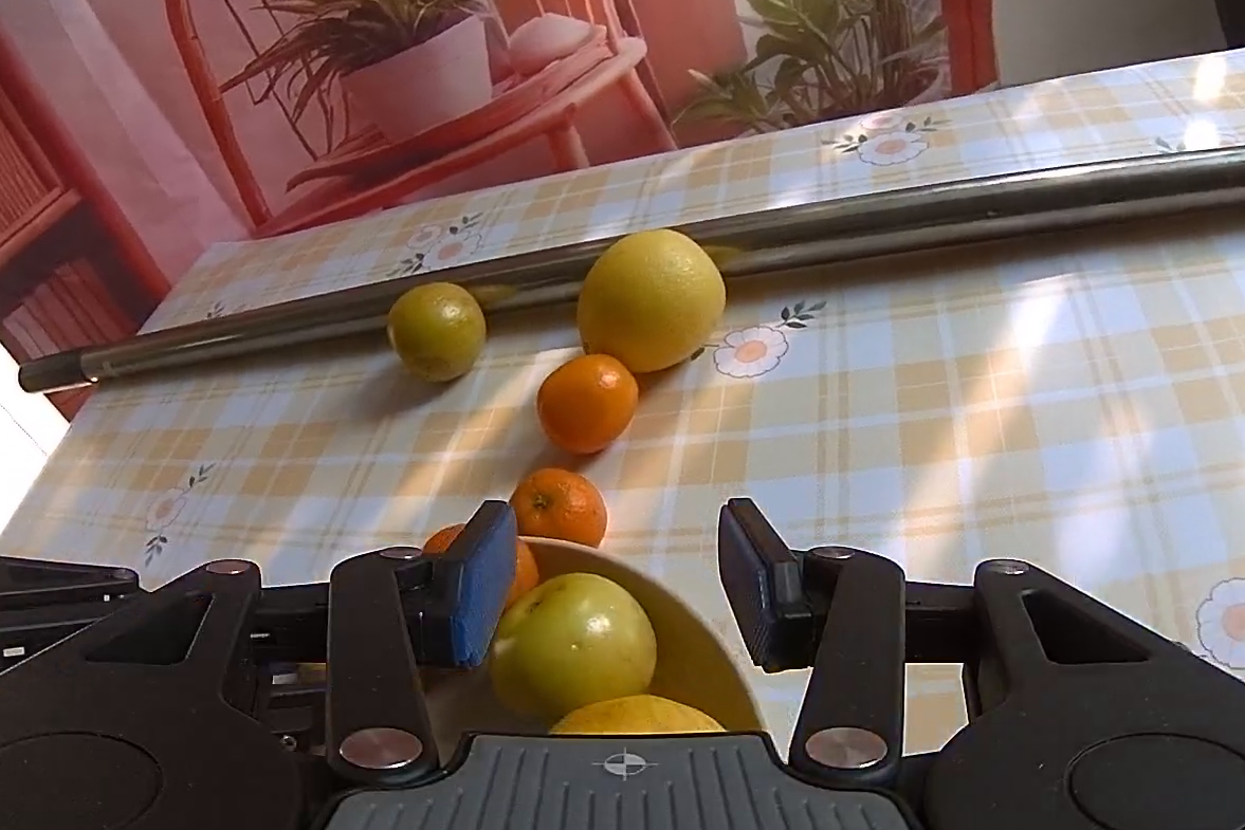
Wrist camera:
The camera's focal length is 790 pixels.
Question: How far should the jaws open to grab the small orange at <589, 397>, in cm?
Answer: 3.8 centimetres

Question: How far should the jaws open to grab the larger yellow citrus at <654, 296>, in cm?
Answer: 5.4 centimetres

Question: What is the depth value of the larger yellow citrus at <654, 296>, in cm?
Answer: 30.2 centimetres

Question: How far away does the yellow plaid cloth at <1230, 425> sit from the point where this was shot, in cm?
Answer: 20.7 centimetres

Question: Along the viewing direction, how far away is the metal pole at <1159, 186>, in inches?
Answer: 10.7 inches

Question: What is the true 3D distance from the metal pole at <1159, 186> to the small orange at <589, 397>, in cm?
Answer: 25.5 centimetres

